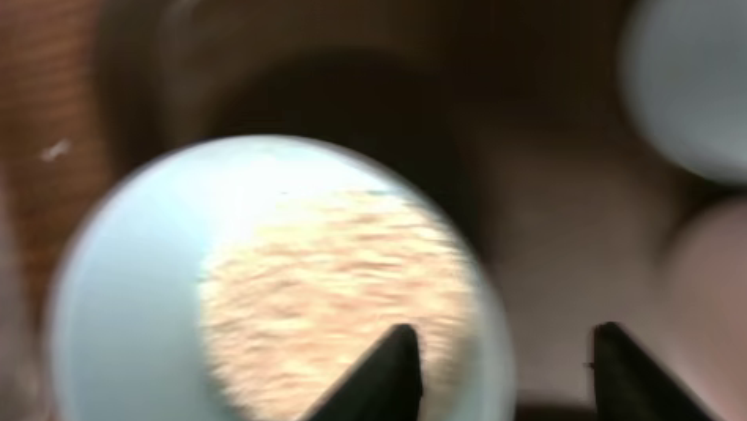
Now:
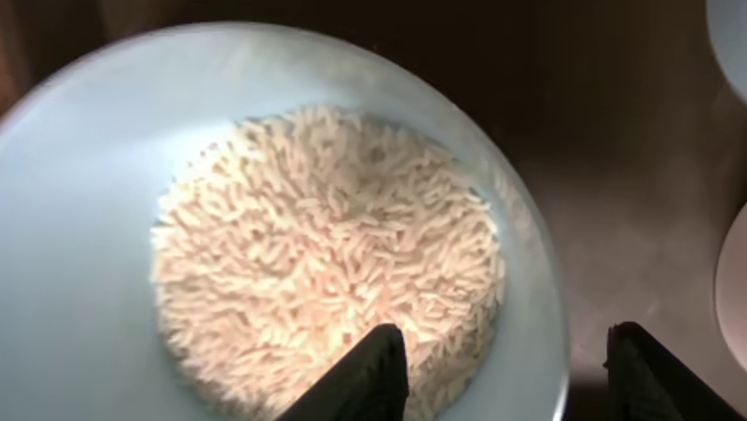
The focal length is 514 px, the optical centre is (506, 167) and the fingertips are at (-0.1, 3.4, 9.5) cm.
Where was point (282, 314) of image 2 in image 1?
[298, 348]
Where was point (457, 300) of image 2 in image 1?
[437, 334]
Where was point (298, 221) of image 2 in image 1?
[311, 273]
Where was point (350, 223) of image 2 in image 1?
[352, 273]
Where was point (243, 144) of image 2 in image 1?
[274, 213]
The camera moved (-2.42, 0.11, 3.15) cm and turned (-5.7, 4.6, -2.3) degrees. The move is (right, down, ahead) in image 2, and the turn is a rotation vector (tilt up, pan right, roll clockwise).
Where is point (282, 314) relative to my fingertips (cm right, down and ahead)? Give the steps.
In image 1: (298, 348)
Lens distortion: small
With the camera's turn undone = (298, 348) rotated by (5.7, -4.6, 2.3) degrees = (249, 289)
Parallax in x = 249 - 282 = -33 px
Pixels from centre = 249 - 506 = -257 px
Depth = (focal length * move right - pixels from centre * move ahead) / parallax = (514 * (-2.42) - (-257) * 3.15) / (-33) = (-1243.88 - (-809.55)) / (-33) = -434.33 / (-33) = 13.2 cm
Right of the camera = (x - centre x) * depth / focal length = (282 - 506) * 13.2 / 514 = -5.8 cm
Down from the camera = (y - centre y) * depth / focal length = (314 - 167) * 13.2 / 514 = 3.8 cm
Offset = (right, down, depth) - fingertips = (-5.8, 3.8, 13.2) - (-0.1, 3.4, 9.5) = (-5.7, 0.4, 3.7) cm
Between the fingers? no
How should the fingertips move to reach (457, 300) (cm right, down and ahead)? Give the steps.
In image 1: (437, 334)
Lens distortion: small
With the camera's turn undone = (437, 334) rotated by (5.7, -4.6, 2.3) degrees = (391, 277)
Parallax in x = 391 - 457 = -66 px
Pixels from centre = 391 - 506 = -115 px
Depth = (focal length * move right - pixels from centre * move ahead) / parallax = (514 * (-2.42) - (-115) * 3.15) / (-66) = (-1243.88 - (-362.25)) / (-66) = -881.63 / (-66) = 13.4 cm
Right of the camera = (x - centre x) * depth / focal length = (457 - 506) * 13.4 / 514 = -1.3 cm
Down from the camera = (y - centre y) * depth / focal length = (300 - 167) * 13.4 / 514 = 3.5 cm
Offset = (right, down, depth) - fingertips = (-1.3, 3.5, 13.4) - (-0.1, 3.4, 9.5) = (-1.2, 0.1, 3.9) cm
Between the fingers? no
